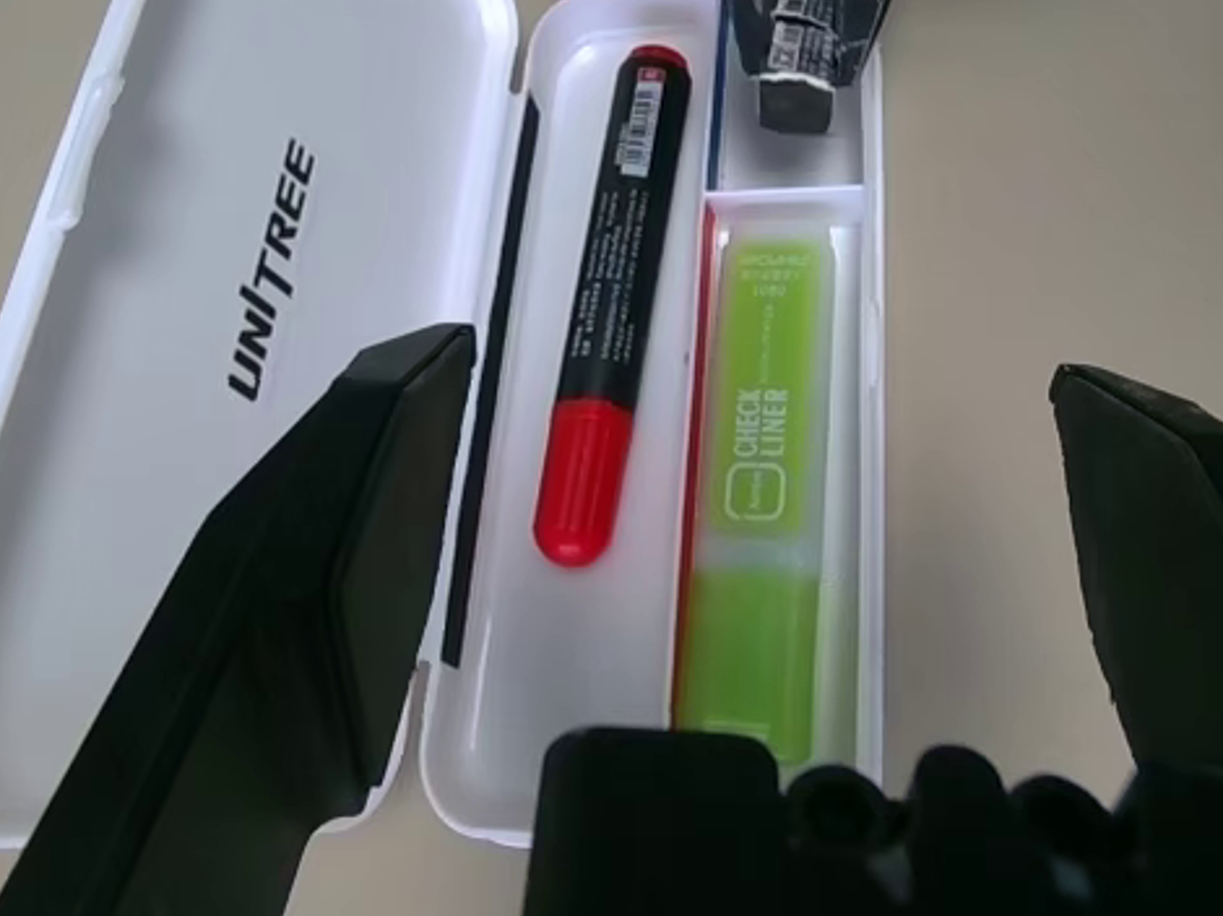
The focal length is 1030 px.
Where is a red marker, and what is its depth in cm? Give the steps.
Pixel: (604, 342)
Edges: (576, 302), (650, 314)
Apparent size = √((650 - 576)² + (314 - 302)²) = 75 px
True size ≈ 1.6 cm
Distance = focal length × true size / apparent size = 1030 × 1.6 / 75 = 22.0 cm
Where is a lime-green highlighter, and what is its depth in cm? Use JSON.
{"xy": [766, 469], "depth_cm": 20.0}
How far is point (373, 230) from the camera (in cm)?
21.3
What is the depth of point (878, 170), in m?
0.226
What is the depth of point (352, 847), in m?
0.199
